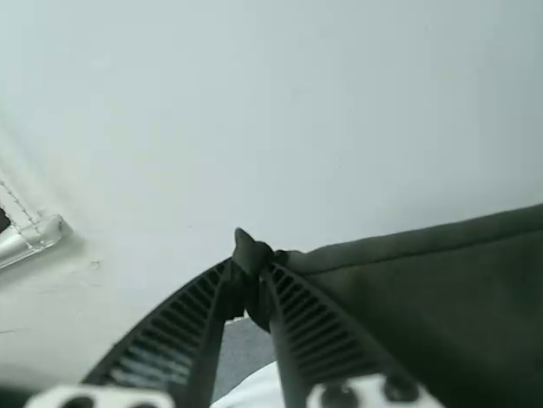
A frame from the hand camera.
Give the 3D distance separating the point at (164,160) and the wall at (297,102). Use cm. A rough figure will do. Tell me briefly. approx 19 cm
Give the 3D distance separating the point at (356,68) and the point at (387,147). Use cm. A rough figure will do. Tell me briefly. approx 11 cm
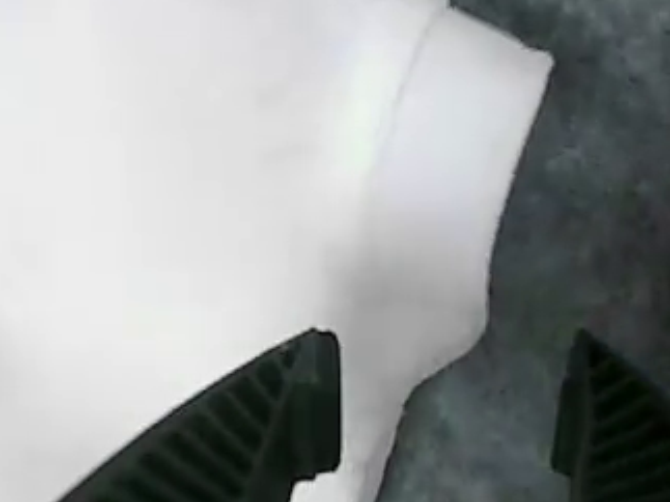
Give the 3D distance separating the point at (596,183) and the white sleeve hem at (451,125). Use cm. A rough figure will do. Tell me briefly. approx 3 cm
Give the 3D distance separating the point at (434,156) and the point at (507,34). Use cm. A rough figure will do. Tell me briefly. approx 3 cm
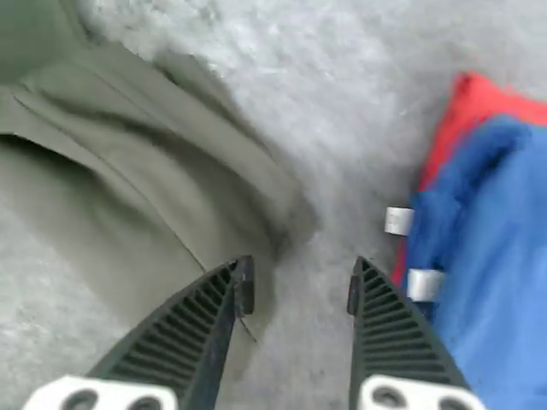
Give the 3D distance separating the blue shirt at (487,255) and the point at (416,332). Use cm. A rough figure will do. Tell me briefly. approx 10 cm
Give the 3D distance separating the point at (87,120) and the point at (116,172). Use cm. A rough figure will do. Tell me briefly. approx 3 cm
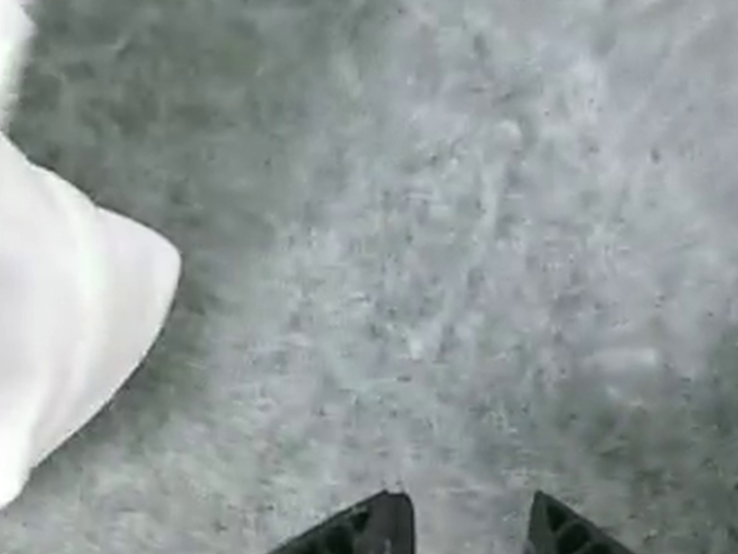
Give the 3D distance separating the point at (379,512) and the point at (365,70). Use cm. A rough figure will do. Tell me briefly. approx 8 cm
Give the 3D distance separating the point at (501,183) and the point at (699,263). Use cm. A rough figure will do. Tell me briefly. approx 4 cm
